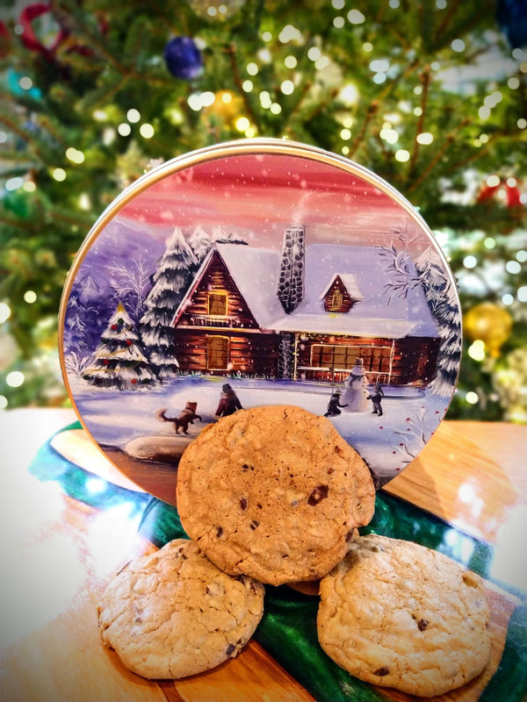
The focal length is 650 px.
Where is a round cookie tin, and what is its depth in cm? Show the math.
Position in the image: (260, 307)
Edges: (63, 318), (457, 297)
Size in pixels = sqrt((457 - 63)^2 + (318 - 297)^2) = 395 px
Actual size ≈ 22.9 cm
Depth = focal length * actual size / size in pixels = 650 * 22.9 / 395 = 37.7 cm
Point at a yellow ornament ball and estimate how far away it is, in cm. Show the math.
Position in the image: (488, 325)
Edges: (475, 305), (501, 345)
Size in pixels = sqrt((501 - 475)^2 + (345 - 305)^2) = 48 px
Actual size ≈ 5.5 cm
Depth = focal length * actual size / size in pixels = 650 * 5.5 / 48 = 74.5 cm
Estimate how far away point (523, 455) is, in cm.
54.3
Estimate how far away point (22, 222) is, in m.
0.71
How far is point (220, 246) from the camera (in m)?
0.37
